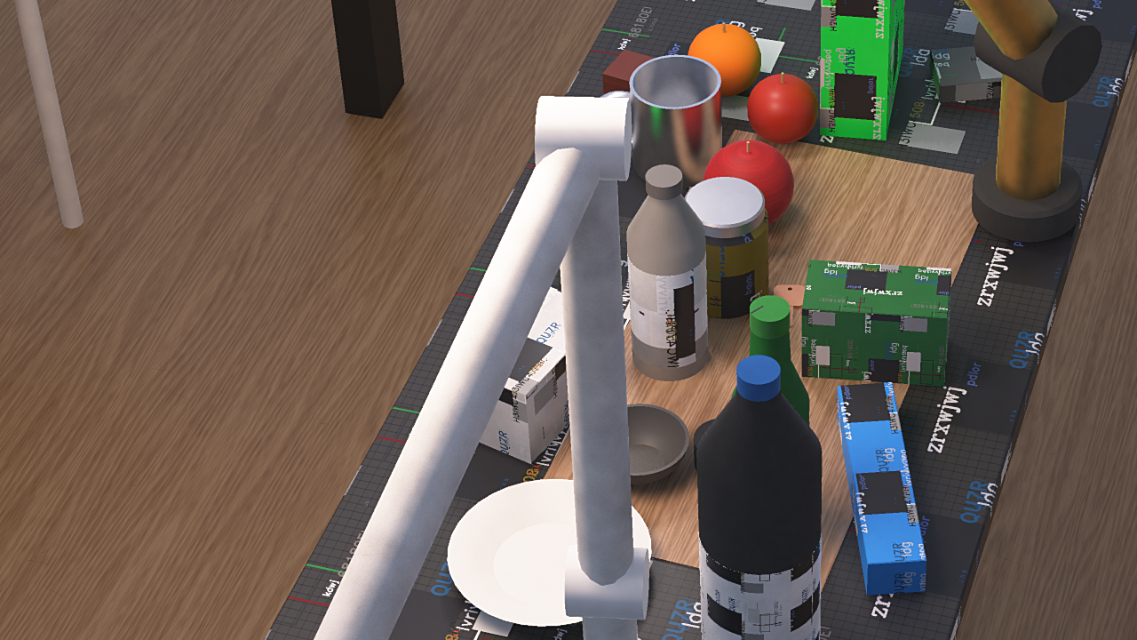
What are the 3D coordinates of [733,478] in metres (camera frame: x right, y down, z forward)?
(0.114, 0.110, 1.922)

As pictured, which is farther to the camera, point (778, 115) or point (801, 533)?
point (778, 115)

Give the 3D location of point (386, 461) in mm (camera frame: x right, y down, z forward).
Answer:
(-150, 117, 2302)

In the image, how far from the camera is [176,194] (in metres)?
3.77

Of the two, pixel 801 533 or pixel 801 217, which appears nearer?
pixel 801 533

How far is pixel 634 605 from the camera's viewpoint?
6.542 ft

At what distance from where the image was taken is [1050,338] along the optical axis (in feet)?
11.36

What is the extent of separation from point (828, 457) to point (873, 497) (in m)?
0.10

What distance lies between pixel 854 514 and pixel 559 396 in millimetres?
262

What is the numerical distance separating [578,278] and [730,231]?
543 mm

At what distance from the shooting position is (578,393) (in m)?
1.89

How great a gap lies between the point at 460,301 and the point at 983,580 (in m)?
0.96

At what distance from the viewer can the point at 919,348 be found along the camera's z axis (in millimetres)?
2310

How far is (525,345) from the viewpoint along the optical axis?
2284mm

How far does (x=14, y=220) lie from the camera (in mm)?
3748

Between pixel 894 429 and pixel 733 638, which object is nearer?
pixel 733 638

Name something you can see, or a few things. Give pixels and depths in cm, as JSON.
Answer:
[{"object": "bottle", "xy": [667, 281], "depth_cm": 228.4}]

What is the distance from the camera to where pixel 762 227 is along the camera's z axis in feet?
7.76
